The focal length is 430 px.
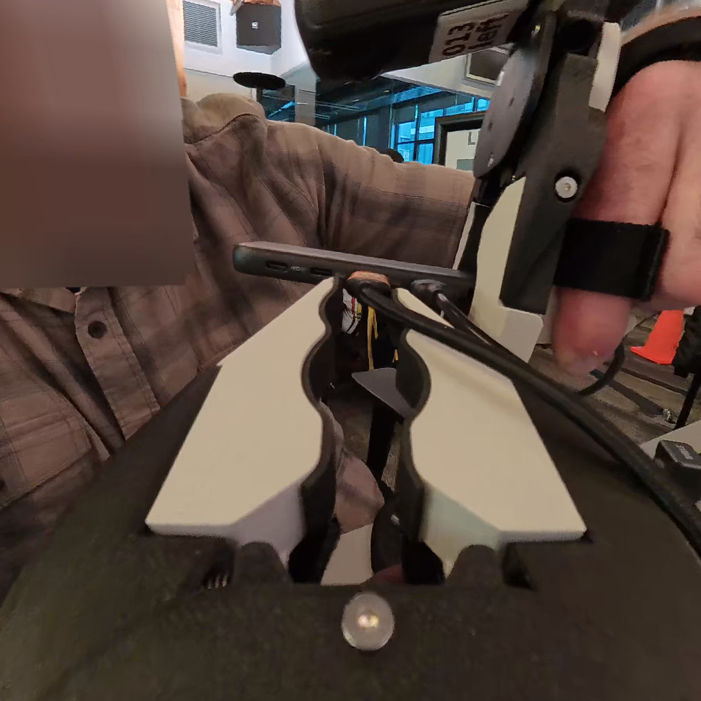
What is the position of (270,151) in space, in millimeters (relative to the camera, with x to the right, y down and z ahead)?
(-71, -181, 378)

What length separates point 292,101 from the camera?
485.9 cm

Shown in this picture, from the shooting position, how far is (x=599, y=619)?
2.13 inches

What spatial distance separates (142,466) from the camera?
0.075m

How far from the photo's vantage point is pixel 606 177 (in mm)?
126

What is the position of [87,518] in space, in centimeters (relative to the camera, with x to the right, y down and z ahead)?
(-3.9, 2.5, 6.7)

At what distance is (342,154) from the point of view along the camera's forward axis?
395mm

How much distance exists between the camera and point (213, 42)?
4.548 m

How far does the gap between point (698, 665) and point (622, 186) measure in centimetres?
12.1

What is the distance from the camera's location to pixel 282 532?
0.071 meters

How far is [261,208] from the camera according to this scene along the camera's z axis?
0.367m

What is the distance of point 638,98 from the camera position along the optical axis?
0.120 m

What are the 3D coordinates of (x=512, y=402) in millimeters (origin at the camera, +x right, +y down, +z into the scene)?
(33, 10, 86)

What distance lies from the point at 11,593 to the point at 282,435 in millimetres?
41
